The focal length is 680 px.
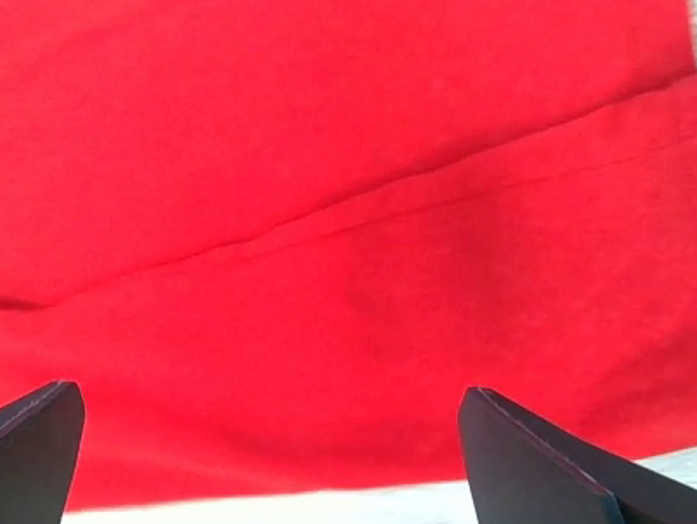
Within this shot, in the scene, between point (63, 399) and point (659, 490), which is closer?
point (659, 490)

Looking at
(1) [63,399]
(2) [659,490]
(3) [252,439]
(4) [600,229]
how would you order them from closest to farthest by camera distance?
(2) [659,490] → (1) [63,399] → (4) [600,229] → (3) [252,439]

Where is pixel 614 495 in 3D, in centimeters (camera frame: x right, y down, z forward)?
(3.4, 3.0, 8.7)

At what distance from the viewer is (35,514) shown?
0.114 m

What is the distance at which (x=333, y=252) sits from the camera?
287 mm

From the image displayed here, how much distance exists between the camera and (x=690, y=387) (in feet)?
0.801

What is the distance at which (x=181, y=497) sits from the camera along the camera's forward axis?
0.319 meters

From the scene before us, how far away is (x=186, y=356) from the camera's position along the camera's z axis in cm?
31.2

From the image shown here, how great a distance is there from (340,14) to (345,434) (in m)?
0.173

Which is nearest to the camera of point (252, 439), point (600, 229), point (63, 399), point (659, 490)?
point (659, 490)

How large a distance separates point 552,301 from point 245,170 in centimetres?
13.8

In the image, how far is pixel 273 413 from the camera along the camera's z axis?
299mm

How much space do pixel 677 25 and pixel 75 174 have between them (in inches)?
10.28

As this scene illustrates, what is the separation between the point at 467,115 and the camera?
0.878 ft

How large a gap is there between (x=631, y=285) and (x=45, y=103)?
0.279m

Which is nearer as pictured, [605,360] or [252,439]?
[605,360]

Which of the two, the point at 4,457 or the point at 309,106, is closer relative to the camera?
the point at 4,457

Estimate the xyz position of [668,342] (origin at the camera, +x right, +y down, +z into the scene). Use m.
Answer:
(0.111, 0.029, 0.247)

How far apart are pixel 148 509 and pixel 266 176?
0.177 metres

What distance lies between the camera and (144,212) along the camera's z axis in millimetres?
317

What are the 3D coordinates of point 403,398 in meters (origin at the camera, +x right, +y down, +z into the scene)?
(0.022, 0.056, 0.280)

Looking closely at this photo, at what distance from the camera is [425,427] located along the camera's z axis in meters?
0.277
